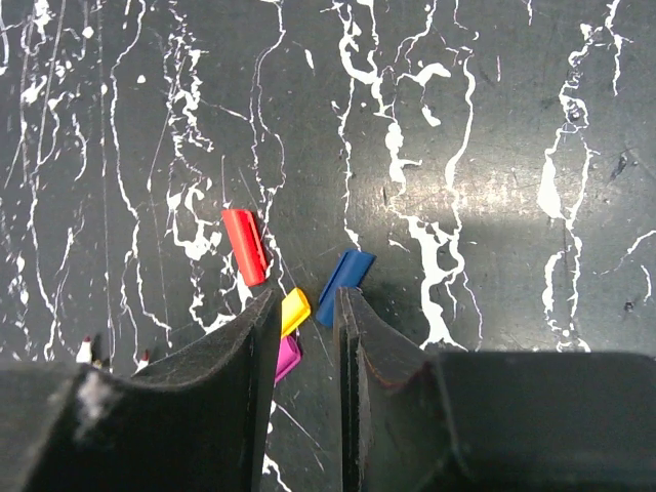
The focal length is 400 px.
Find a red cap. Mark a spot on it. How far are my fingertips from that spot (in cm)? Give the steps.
Where the fingertips would meet: at (306, 295), depth ≈ 14.9 cm
Red cap: at (240, 220), depth ≈ 20.9 cm
Ahead = object depth − fingertip depth = 20.9 − 14.9 = 6.0 cm
Right of the fingertips ≈ -3.8 cm
Down from the fingertips ≈ -3.2 cm
Total distance = √(ahead² + right² + down²) = √(6.0² + (-3.8)² + (-3.2)²) = 7.8 cm
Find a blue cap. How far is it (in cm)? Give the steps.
Position in the image: (354, 263)
Edges: (319, 320), (362, 251)
Span in the image = √((362 − 319)² + (320 − 251)²) = 81 px
True span ≈ 4.0 cm
Depth = focal length × true span ÷ span in the image = 400 × 4.0 ÷ 81 = 19.8 cm
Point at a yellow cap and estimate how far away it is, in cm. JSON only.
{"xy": [294, 304], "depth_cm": 20.3}
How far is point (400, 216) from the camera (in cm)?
19.8
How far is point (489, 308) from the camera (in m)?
0.189
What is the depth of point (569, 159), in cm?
17.7
